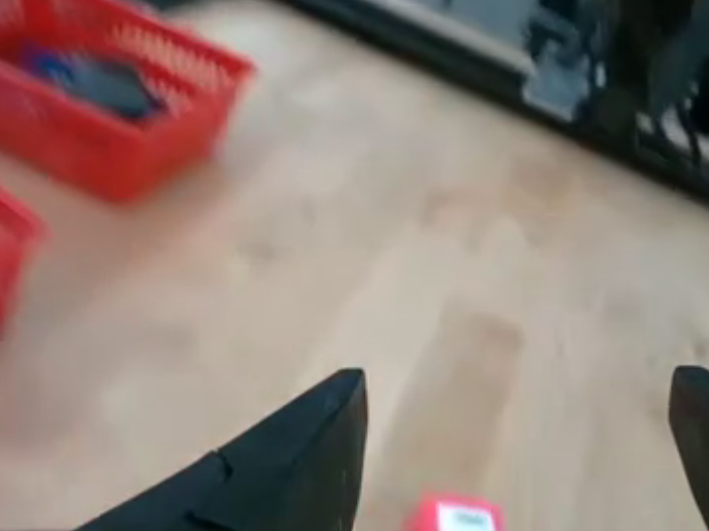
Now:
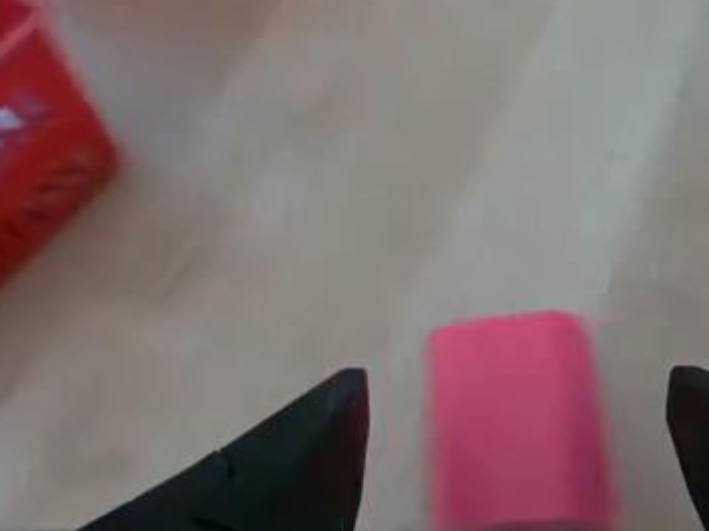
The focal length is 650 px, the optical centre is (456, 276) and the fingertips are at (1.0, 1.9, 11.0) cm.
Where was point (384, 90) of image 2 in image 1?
[224, 334]
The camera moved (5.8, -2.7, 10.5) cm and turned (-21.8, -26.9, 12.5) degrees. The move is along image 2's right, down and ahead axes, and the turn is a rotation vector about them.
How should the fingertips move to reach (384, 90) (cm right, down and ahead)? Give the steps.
In image 1: (224, 334)
Lens distortion: small
Without the rotation = (224, 334) rotated by (21.8, 26.9, -12.5) degrees = (528, 97)
Disparity in x = 528 - 384 = 144 px
Pixels from centre = 528 - 456 = 72 px
Depth = (focal length × move right - pixels from centre × move ahead) / disparity = (650 × 5.8 - 72 × 10.5) / 144 = (3770 - 756) / 144 = 3014 / 144 = 20.9 cm
Right of the camera = (x - centre x) × depth / focal length = (384 - 456) × 20.9 / 650 = -2.3 cm
Down from the camera = (y - centre y) × depth / focal length = (90 - 276) × 20.9 / 650 = -6.0 cm
From the fingertips = (right, down, depth) - fingertips = (-2.3, -6.0, 20.9) - (1.0, 1.9, 11.0) = (-3.3, -7.9, 9.9) cm
Between the fingers? no
